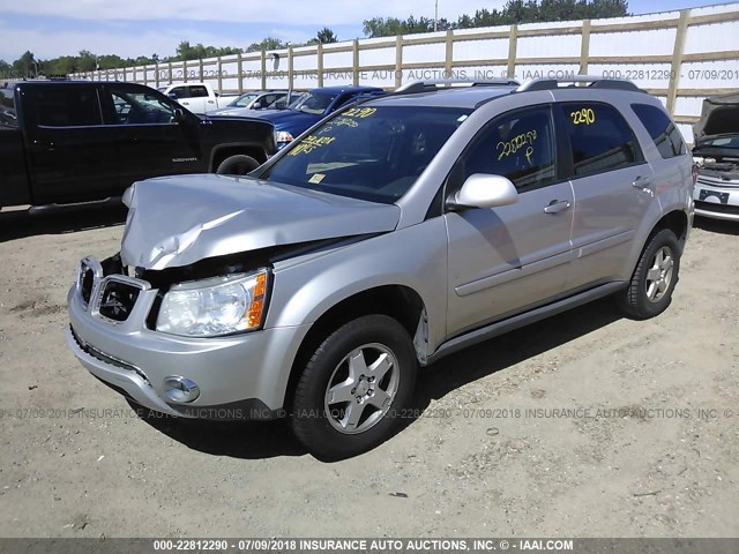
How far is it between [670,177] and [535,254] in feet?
5.88

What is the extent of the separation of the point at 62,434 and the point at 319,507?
155 cm

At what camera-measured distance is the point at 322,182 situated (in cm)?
382

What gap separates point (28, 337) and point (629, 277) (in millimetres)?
4557

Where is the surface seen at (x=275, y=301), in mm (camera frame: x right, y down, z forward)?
(-417, 110, 2791)

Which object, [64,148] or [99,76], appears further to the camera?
[99,76]

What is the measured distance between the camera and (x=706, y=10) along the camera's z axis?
13031mm

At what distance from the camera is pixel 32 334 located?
15.5ft

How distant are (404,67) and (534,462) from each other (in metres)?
20.3

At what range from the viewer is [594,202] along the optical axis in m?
4.21

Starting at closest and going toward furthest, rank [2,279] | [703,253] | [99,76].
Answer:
[2,279] < [703,253] < [99,76]

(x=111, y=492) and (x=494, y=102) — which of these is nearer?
(x=111, y=492)

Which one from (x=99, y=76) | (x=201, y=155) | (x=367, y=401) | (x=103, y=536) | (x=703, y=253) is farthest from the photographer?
(x=99, y=76)

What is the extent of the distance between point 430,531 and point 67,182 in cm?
659

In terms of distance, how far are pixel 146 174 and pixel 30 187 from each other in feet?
4.69

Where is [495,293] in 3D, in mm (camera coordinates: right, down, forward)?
(745, 99, 3711)

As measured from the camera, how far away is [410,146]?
372 centimetres

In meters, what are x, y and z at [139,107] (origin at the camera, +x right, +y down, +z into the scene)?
(-3.00, -2.21, 8.21)

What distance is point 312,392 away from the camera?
2.94 metres

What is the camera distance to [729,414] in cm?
372

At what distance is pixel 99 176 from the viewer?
309 inches

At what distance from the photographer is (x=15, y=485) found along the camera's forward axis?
3.03 meters

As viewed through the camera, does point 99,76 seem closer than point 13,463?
No
